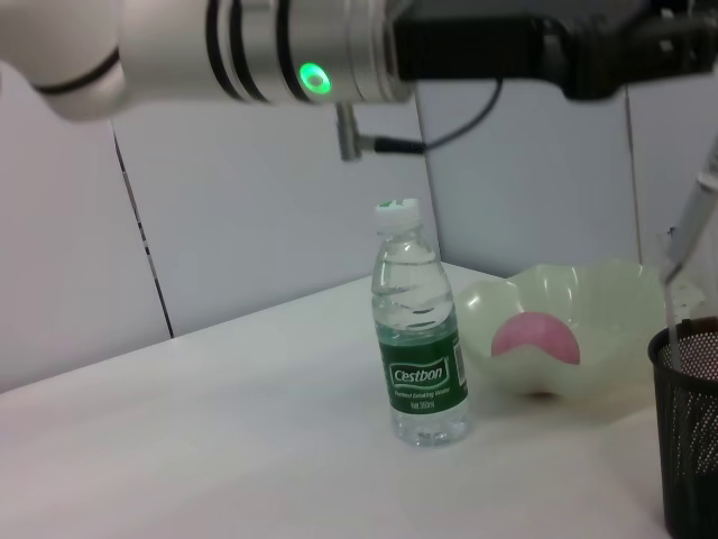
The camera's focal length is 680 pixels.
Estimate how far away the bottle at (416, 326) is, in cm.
49.0
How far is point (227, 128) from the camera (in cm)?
85.9
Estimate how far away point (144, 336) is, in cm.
87.4
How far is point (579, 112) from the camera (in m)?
0.675
